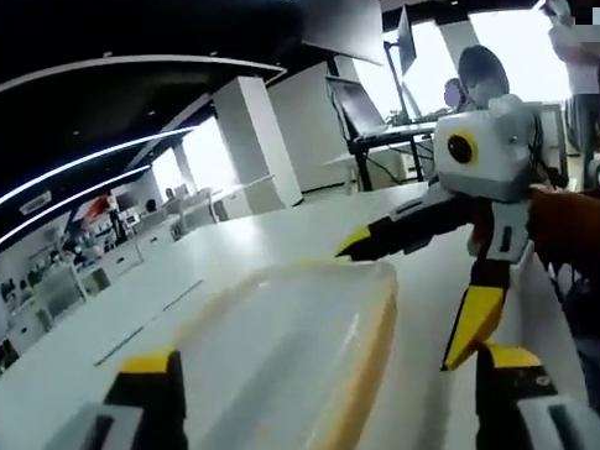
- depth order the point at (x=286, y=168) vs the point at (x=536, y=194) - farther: The point at (x=286, y=168).
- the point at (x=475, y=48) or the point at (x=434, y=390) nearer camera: The point at (x=434, y=390).
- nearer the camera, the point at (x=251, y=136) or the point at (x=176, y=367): The point at (x=176, y=367).
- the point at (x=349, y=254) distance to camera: 213mm.
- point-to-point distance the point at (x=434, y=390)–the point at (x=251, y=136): 4555mm.
